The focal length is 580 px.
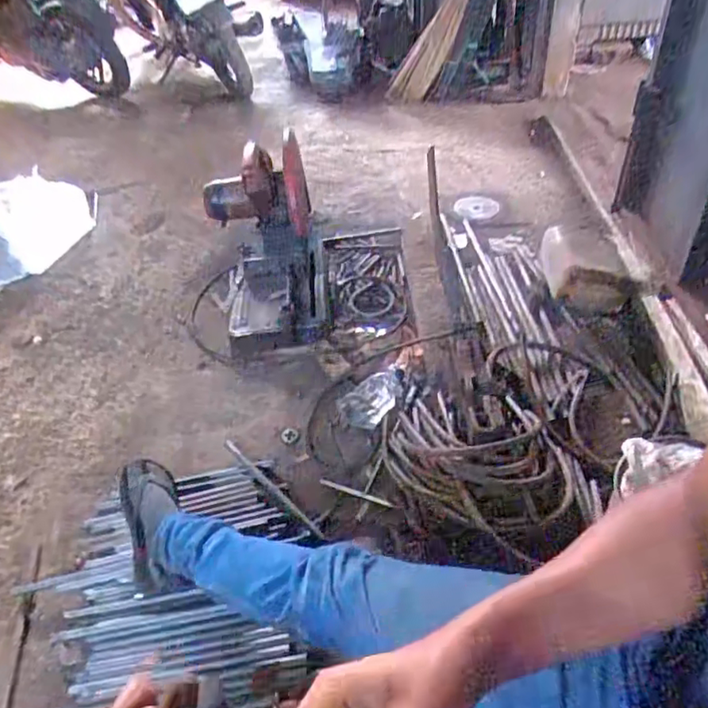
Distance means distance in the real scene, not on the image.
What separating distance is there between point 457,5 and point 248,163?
168.4cm

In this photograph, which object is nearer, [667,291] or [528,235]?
[667,291]

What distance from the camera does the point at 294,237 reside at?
1612mm

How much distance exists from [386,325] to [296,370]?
0.916 feet

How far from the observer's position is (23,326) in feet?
5.416

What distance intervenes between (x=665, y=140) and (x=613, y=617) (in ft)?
5.100

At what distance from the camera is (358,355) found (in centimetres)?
141.7

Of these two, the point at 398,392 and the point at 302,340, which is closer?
the point at 398,392

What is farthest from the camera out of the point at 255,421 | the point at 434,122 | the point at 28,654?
the point at 434,122

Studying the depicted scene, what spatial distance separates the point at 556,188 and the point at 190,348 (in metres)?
1.380

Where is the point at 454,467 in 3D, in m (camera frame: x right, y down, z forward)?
(0.171, 0.194, 0.988)

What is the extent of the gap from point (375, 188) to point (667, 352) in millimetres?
1136

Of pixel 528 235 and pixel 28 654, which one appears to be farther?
pixel 528 235

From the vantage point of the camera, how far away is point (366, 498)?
112.9 centimetres

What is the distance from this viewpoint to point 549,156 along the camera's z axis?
209.5cm

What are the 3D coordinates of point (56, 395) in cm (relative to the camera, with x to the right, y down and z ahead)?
(-73.4, 10.3, 143.3)

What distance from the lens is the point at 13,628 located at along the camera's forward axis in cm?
101.1

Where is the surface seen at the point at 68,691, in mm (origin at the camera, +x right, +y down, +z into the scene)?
(-434, 513, 882)

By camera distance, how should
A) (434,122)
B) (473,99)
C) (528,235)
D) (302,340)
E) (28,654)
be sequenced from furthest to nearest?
(473,99)
(434,122)
(528,235)
(302,340)
(28,654)

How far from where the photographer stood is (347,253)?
68.38 inches

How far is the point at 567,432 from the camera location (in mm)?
1232

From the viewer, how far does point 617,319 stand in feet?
4.596

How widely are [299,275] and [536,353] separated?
72.1cm
